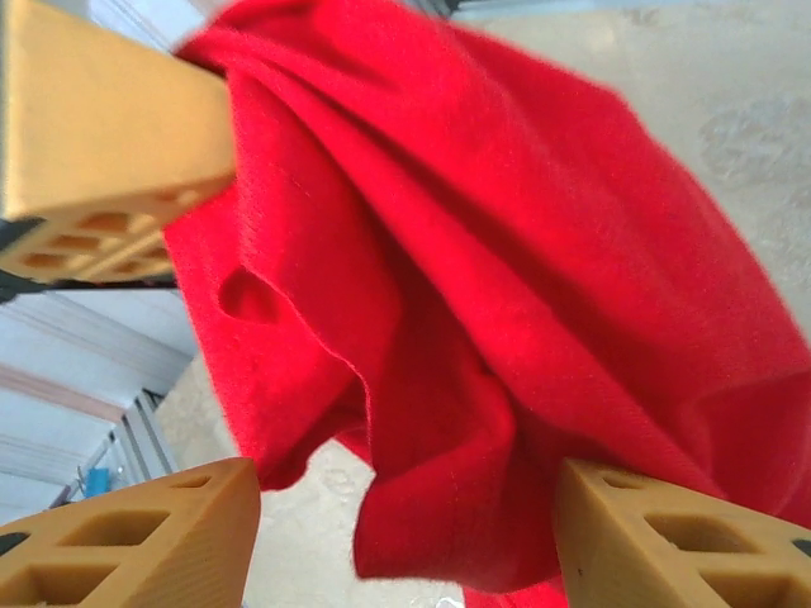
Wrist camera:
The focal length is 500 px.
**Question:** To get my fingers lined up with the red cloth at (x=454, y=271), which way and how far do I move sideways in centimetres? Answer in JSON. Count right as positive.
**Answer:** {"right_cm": 0.8}

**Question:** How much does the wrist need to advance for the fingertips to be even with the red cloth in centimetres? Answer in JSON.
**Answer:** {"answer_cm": 0.5}

